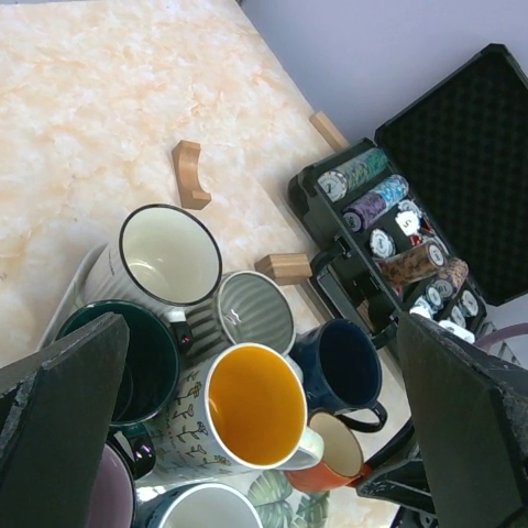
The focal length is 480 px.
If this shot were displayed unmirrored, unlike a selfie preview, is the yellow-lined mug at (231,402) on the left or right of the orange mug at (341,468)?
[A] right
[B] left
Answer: B
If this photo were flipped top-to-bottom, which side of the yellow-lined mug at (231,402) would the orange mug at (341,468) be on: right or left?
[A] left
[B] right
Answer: B
